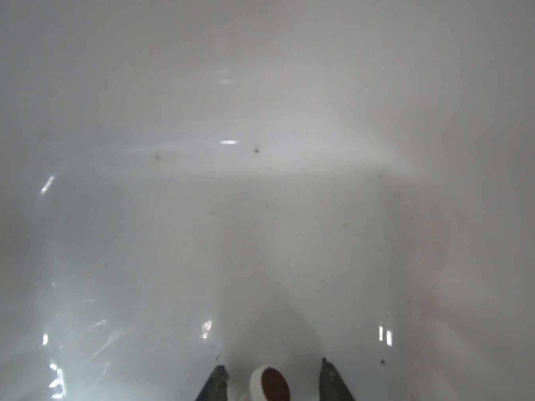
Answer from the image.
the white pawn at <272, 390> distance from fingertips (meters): 0.003
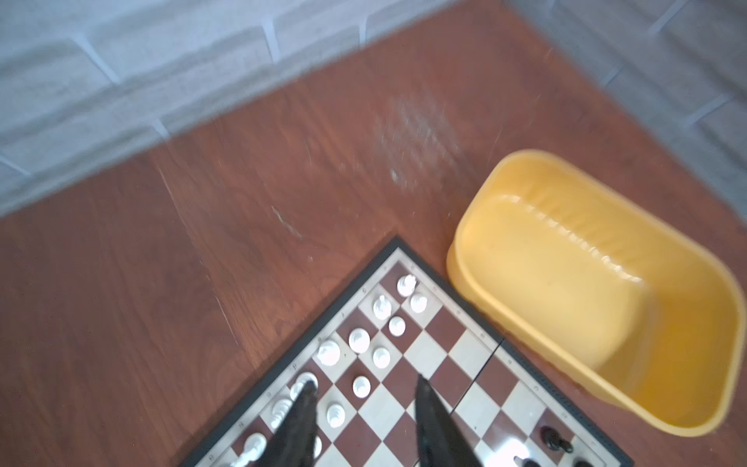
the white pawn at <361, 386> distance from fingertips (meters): 0.169
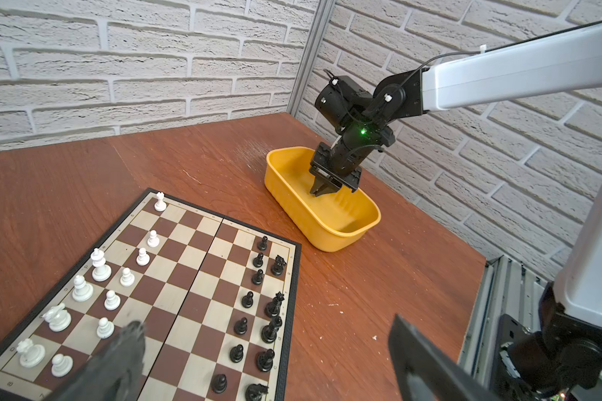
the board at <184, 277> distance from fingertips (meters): 0.282
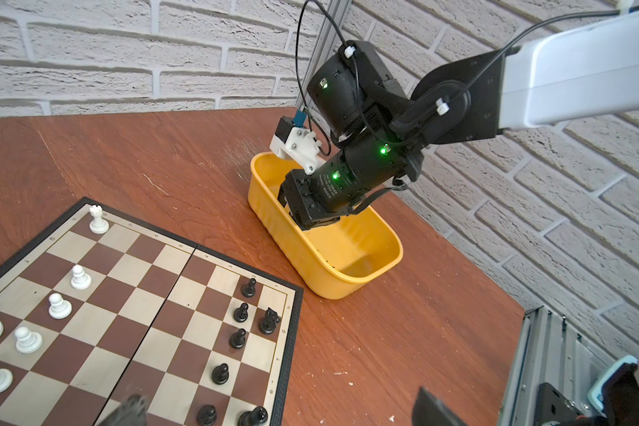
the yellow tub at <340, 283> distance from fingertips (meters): 0.263
